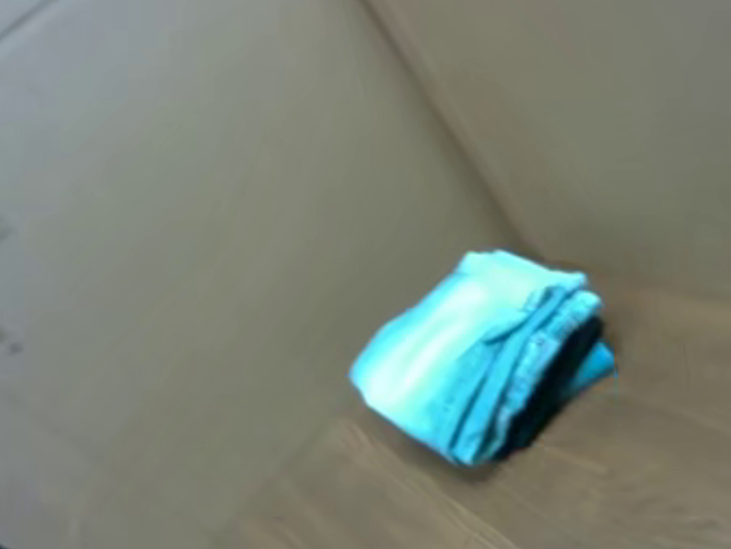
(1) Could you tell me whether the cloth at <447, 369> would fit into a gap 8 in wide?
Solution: nope
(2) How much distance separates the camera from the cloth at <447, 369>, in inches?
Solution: 31.7 in
